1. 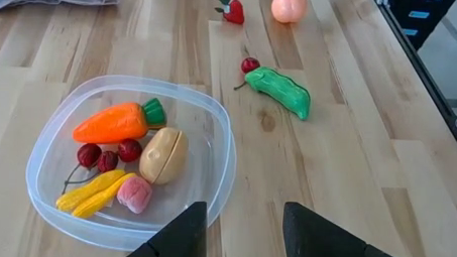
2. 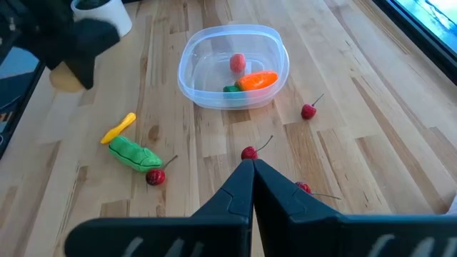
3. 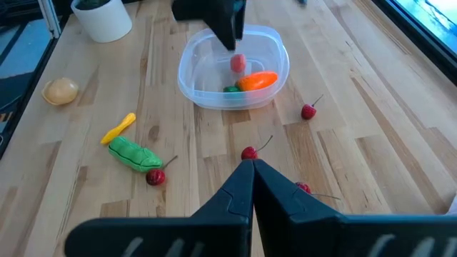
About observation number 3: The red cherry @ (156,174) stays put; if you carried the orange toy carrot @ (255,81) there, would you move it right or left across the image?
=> left
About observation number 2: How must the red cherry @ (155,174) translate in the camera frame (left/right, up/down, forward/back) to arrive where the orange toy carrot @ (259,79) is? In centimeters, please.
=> right: 14.5 centimeters; up: 13.8 centimeters; forward: 4.7 centimeters
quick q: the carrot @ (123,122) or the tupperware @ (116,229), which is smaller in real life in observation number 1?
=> the carrot
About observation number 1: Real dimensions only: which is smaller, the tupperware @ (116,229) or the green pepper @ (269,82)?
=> the green pepper
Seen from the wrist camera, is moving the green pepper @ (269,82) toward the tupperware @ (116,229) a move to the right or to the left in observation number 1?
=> left
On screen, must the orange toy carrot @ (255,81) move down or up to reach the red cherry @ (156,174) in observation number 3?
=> down
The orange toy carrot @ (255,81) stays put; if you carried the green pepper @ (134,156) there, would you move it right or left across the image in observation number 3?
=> right
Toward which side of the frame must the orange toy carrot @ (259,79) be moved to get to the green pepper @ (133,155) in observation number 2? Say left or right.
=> left
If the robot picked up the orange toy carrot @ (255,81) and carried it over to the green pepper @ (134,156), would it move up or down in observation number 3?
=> down
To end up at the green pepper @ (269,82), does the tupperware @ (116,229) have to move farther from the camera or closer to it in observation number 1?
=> farther
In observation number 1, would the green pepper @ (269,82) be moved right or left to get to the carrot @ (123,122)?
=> left
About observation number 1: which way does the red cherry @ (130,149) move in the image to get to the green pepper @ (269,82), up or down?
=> up
